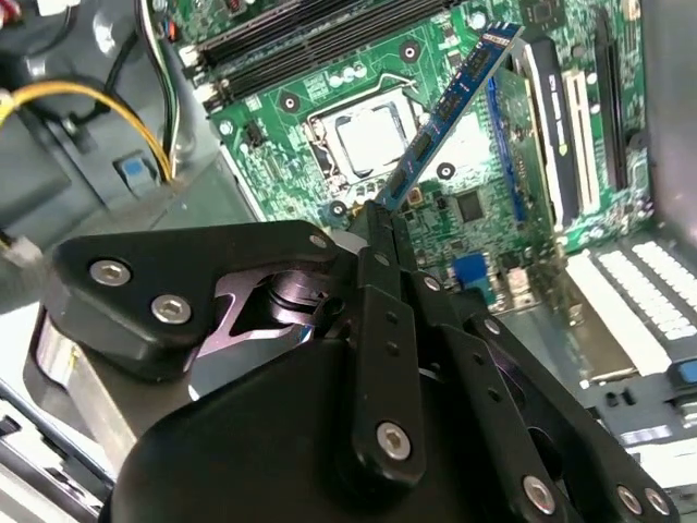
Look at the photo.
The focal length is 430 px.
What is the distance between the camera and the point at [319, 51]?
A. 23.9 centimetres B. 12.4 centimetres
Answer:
A. 23.9 centimetres
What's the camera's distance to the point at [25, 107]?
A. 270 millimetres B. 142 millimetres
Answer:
A. 270 millimetres
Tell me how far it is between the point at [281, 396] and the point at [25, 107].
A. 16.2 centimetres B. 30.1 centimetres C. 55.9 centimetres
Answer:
B. 30.1 centimetres
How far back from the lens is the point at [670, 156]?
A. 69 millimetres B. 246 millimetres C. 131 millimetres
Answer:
B. 246 millimetres
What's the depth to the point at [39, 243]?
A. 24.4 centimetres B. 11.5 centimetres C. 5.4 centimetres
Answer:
A. 24.4 centimetres
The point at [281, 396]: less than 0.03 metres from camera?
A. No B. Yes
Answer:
A. No
